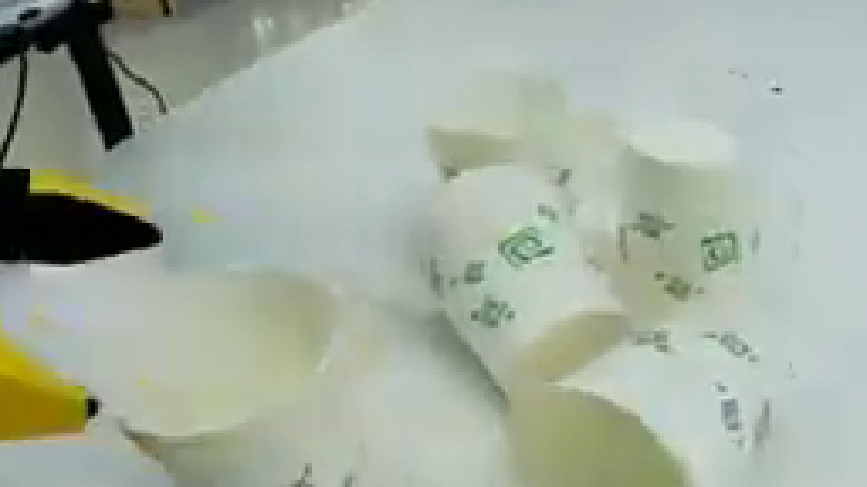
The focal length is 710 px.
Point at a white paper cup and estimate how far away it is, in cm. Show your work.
Location: (526, 306)
Edge pixels: (444, 311), (579, 240)
Size in pixels = sqrt((579 - 444)^2 + (311 - 240)^2) = 153 px
True size: about 5.8 cm
Depth = focal length * true size / size in pixels = 710 * 5.8 / 153 = 26.9 cm
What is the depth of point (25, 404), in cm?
12.7
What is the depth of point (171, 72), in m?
3.117
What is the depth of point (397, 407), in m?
0.288
